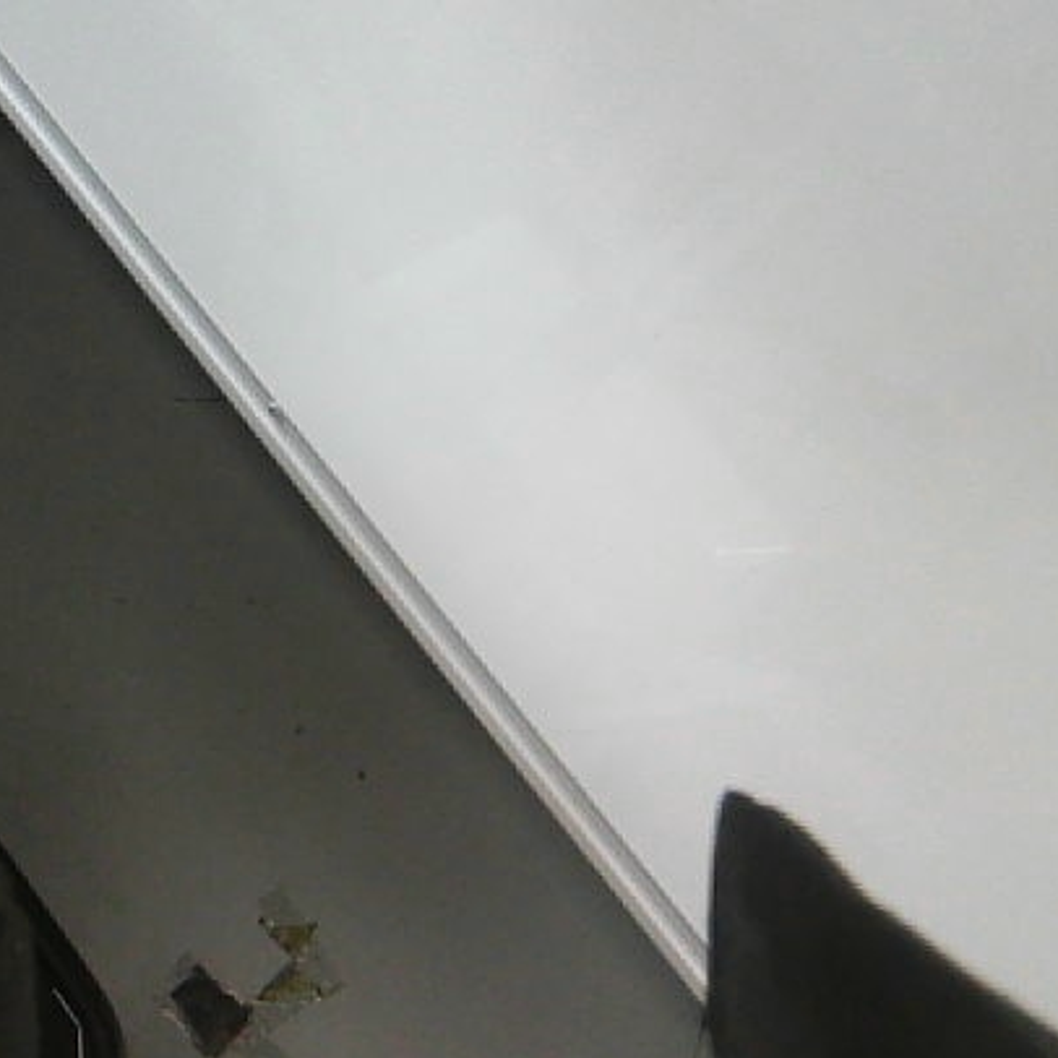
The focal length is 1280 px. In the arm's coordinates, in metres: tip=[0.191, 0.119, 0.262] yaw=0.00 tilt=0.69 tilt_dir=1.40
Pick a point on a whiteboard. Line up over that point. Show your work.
Whiteboard: pixel (702, 314)
Where the gripper would land: (211, 1018)
Error right in the picture ≈ 0.120 m
Error up in the picture ≈ 0.179 m
Picture right, in the arm's axes = (cos(yaw), sin(yaw)) = (cos(0.00), sin(0.00)) = (1.000, 0.000)
Picture up, in the arm's axes = (-sin(yaw), cos(yaw)) = (0.000, 1.000)
Move = error right · picture right + error up · picture up = 0.120 · (1.000, 0.000) + 0.179 · (0.000, 1.000) = (0.120, 0.179) m
New position = tip + move = (0.191, 0.119) + (0.120, 0.179) = (0.311, 0.298) m
Length of the move = √(0.120² + 0.179²) = 0.216 m
Lined up to begin with (within 0.02 m)? 0.216 ≥ 0.02, so no
